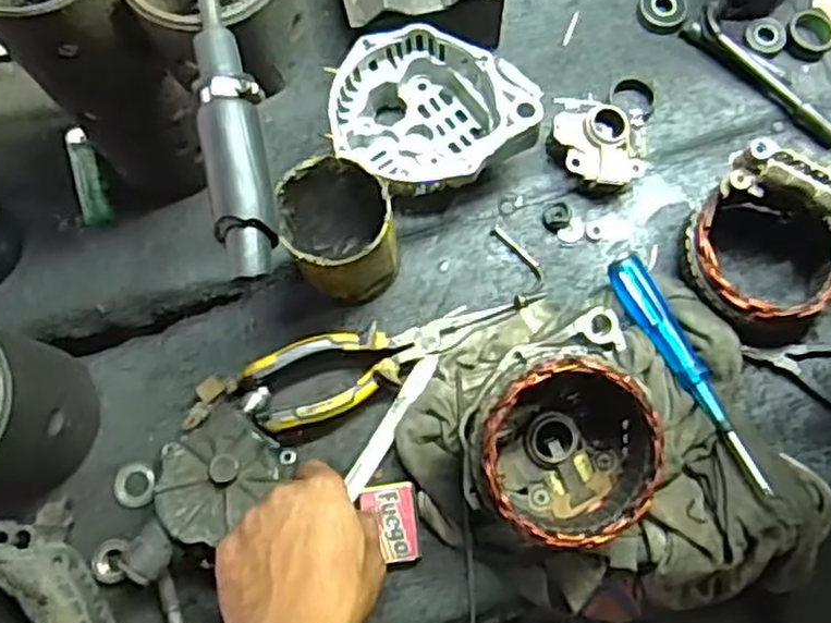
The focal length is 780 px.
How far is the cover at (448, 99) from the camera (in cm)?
59.5
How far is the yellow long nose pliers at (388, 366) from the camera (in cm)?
56.6
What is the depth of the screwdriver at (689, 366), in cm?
55.9
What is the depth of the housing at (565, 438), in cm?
50.7
